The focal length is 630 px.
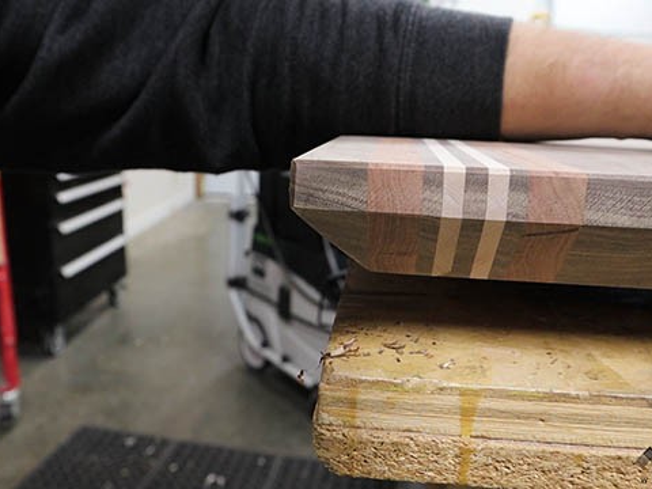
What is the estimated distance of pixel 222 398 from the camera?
1.78m

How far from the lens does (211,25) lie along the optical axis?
1.16 ft

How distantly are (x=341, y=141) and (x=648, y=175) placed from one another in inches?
5.7

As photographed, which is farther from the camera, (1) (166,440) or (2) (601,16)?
(2) (601,16)

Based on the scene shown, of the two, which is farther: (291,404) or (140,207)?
(140,207)

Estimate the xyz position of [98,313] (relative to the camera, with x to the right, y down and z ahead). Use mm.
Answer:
(-844, 254, 2341)

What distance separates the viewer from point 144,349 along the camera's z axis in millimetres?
2049

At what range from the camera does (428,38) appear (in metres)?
0.35

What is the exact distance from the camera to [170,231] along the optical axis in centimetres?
358

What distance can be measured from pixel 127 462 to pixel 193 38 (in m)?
1.35

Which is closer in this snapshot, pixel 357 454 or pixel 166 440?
pixel 357 454

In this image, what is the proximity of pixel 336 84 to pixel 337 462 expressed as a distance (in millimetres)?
202

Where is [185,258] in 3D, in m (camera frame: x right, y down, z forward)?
(-0.68, 0.07, 3.06)

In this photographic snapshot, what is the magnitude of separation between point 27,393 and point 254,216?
2.86 feet

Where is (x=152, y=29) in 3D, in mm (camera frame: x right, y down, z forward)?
(-97, -120, 354)

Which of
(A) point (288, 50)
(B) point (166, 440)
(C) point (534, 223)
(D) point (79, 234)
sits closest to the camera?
(C) point (534, 223)

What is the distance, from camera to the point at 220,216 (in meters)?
4.02

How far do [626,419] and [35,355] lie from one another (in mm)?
2037

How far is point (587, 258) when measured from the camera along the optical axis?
26 cm

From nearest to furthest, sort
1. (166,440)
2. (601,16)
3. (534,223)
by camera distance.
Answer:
(534,223) → (166,440) → (601,16)

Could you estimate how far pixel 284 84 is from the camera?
0.35m

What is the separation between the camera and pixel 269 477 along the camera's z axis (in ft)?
4.73

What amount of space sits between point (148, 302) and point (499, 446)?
2.35 m
